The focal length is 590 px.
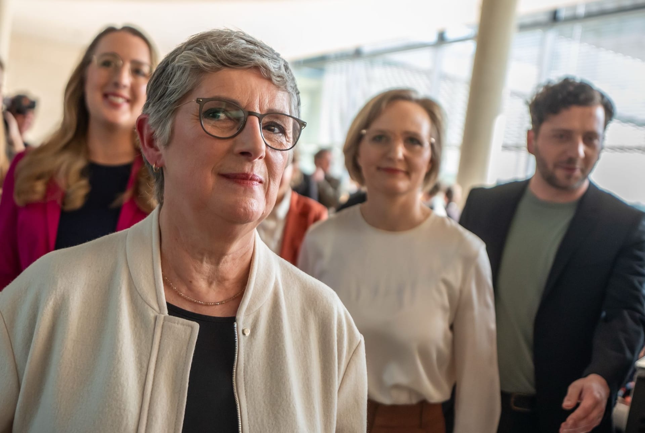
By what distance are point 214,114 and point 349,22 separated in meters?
10.4

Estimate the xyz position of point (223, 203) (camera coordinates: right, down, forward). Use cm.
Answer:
(-22, -3, 128)

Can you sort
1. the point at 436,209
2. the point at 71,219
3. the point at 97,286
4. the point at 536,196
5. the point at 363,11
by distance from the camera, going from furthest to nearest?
the point at 363,11 → the point at 436,209 → the point at 536,196 → the point at 71,219 → the point at 97,286

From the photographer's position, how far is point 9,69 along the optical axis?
51.4 ft

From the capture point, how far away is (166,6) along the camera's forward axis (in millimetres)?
11586

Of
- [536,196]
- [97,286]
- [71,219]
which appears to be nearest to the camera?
[97,286]

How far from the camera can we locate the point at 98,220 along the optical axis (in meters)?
1.99

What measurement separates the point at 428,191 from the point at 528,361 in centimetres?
82

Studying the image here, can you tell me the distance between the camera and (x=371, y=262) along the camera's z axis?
84.2 inches

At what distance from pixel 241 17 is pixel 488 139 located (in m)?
6.51

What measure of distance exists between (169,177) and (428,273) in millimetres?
1058

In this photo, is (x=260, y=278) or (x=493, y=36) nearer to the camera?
(x=260, y=278)

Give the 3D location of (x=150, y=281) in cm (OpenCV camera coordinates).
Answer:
(-38, 14, 130)

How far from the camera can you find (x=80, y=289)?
126 cm

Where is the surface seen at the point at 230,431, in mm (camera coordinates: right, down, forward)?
(-198, 463, 1267)

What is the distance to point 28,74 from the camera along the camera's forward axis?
15992mm

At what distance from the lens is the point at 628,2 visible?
8.16 metres

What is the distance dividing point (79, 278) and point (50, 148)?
1.00 m

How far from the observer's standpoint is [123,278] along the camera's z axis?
4.23 feet

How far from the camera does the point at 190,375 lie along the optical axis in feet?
4.18

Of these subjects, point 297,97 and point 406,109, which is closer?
point 297,97

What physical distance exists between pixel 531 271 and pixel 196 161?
1.50 m

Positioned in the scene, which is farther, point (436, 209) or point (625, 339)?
point (436, 209)
